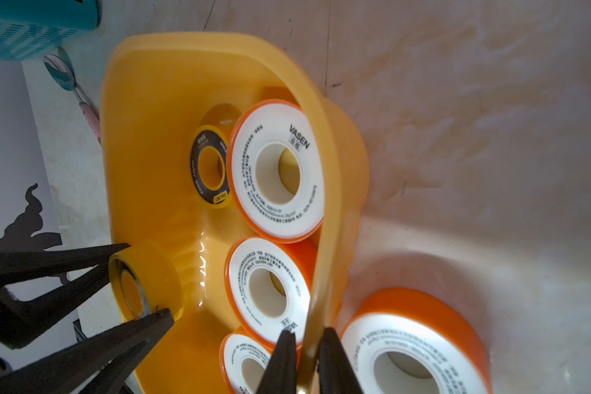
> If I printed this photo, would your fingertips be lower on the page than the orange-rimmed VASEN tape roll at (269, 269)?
Yes.
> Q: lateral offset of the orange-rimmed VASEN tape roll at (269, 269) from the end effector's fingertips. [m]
0.025 m to the left.
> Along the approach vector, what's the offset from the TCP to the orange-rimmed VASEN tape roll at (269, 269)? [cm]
5.6 cm.
